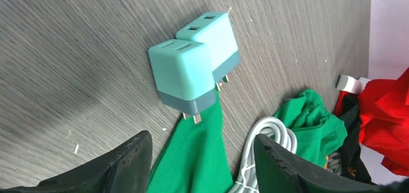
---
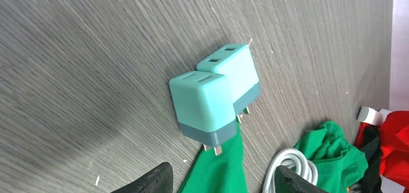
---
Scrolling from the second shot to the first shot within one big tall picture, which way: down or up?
down
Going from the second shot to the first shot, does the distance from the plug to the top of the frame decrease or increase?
decrease
